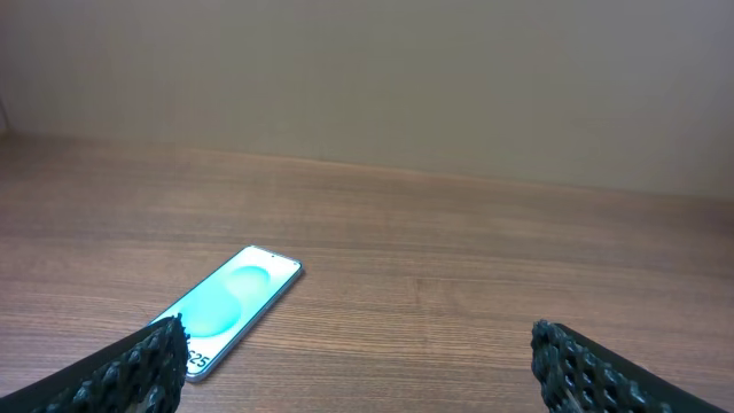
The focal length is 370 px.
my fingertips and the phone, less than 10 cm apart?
No
